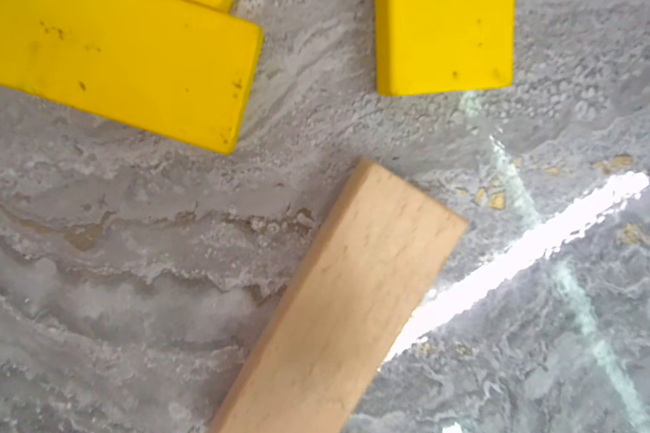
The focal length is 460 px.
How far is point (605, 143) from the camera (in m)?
0.127
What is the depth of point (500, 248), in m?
0.132
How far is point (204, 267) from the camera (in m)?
0.133
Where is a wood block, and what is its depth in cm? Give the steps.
Pixel: (334, 328)
Edge pixels: (278, 305), (379, 367)
Span in pixels = √((379 - 278)² + (367 - 305)²) = 119 px
True span ≈ 3.2 cm
Distance from the camera = focal length · true span / span in pixels = 460 · 3.2 / 119 = 12.4 cm
